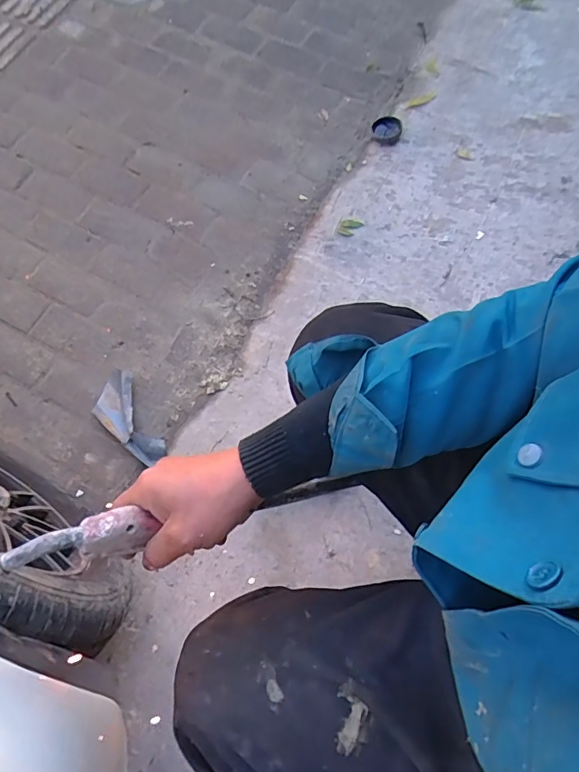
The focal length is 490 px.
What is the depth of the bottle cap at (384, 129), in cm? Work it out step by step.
Endpoints: (371, 130), (402, 130)
True span ≈ 7.7 cm
Span in the image = 402 - 371 = 31 px
Distance = focal length · true span / span in the image = 490 · 7.7 / 31 = 121.7 cm
